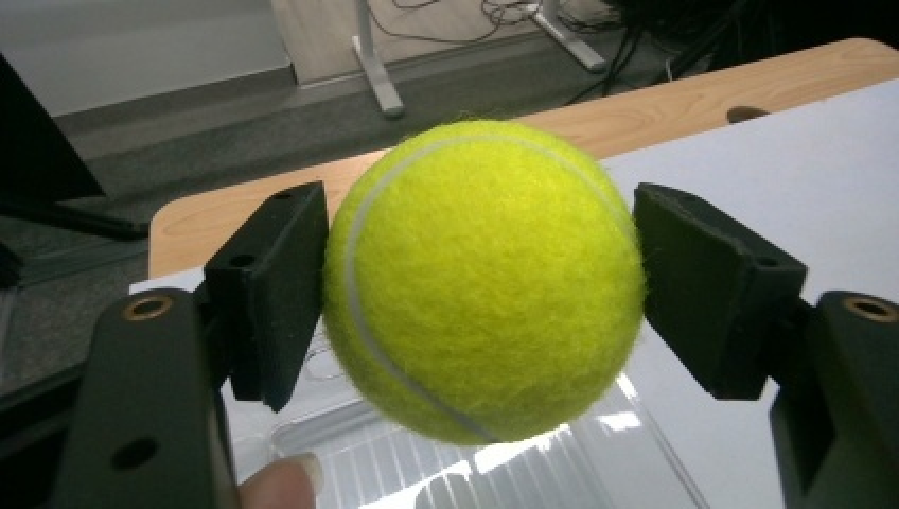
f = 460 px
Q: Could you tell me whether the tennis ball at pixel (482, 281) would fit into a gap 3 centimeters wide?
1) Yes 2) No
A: 2
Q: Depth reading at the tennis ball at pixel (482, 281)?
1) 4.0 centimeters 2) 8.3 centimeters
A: 2
